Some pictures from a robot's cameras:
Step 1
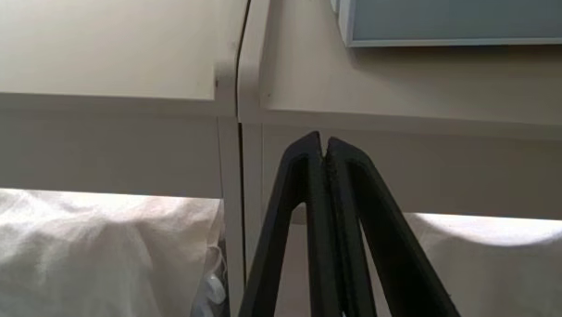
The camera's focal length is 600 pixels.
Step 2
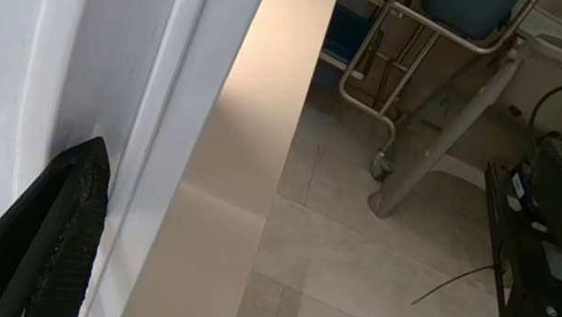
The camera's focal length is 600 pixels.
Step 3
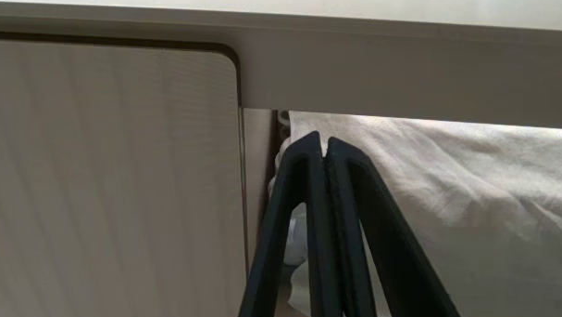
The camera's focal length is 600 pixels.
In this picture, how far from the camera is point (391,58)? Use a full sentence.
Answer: Point (391,58) appears at a camera distance of 53.2 centimeters.
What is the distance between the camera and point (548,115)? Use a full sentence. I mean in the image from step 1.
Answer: Point (548,115) is at a depth of 42.5 centimeters.
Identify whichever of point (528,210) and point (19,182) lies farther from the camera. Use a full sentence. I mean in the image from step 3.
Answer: Out of point (528,210) and point (19,182), the one further from the camera is point (528,210).
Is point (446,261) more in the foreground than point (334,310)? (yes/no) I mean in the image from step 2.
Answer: No.
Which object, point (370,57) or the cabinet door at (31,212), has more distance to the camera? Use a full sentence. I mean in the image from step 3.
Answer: Of point (370,57) and the cabinet door at (31,212), the more remote from the camera is the cabinet door at (31,212).
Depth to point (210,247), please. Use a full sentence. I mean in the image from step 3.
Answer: The image puts point (210,247) at a depth of 72.2 centimeters.
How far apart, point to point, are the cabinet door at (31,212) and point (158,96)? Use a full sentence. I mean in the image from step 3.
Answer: The distance separating the cabinet door at (31,212) and point (158,96) is roughly 25.0 centimeters.
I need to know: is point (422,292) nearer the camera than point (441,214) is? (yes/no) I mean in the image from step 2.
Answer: Yes.
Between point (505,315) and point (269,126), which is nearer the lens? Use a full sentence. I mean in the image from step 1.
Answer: For point (269,126) versus point (505,315), closer to the camera is point (269,126).
